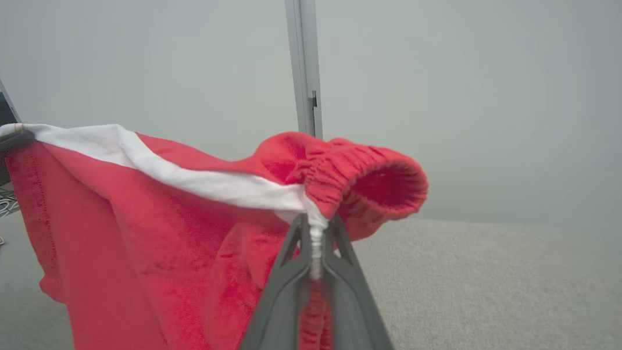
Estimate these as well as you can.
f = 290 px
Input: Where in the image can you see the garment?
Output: column 172, row 236
